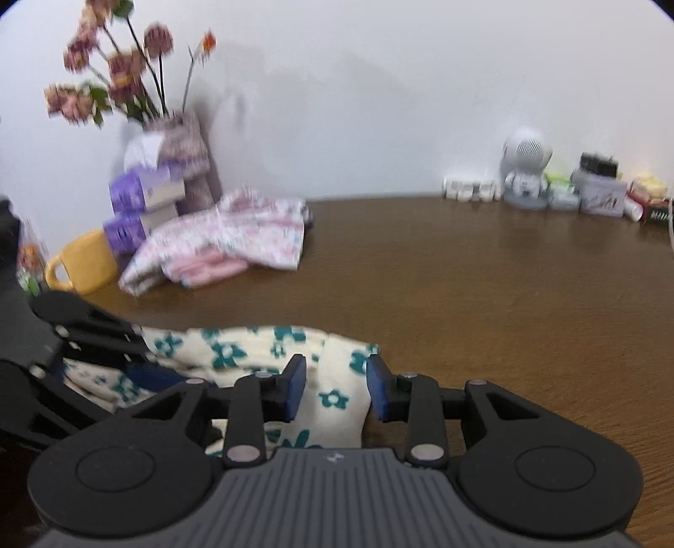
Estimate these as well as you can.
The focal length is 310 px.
Seen from the camera, the point at (192, 239) lies at a depth of 15.5 in.
Between the point at (129, 292) and the point at (121, 104), the nearer to the camera turns out to be the point at (129, 292).
Of the point at (78, 278) and the point at (346, 59), the camera is closer to the point at (78, 278).
The estimated depth of the point at (477, 119) from the camera is 18.4 in.
As the crow flies, the point at (346, 59) to the point at (129, 292) is 21.1 in.
Judging by eye, the point at (243, 100) is 21.9 in from the camera.
As the crow flies, the point at (78, 278) to the point at (243, 100) is 18.5 in.
